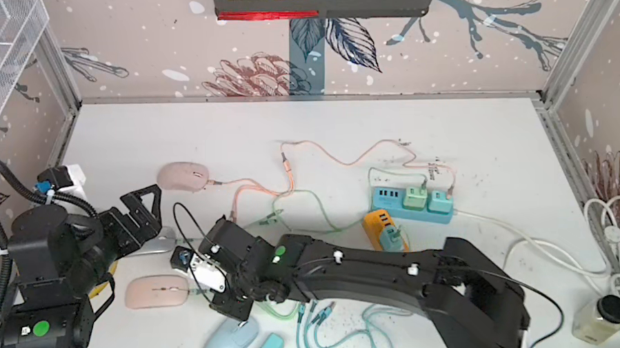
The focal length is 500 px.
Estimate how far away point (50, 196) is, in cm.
60.6
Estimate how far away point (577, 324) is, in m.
0.860
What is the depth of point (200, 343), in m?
0.859
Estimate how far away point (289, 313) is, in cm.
88.6
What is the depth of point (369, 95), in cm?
127.6
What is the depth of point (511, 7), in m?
1.092
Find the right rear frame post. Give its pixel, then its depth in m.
(598, 9), 1.063 m
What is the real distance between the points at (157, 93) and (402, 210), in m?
0.656
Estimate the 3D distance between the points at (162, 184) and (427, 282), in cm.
67.5
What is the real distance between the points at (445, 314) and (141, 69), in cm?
95.0
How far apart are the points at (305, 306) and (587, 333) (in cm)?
47.3
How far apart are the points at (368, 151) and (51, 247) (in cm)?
74.9
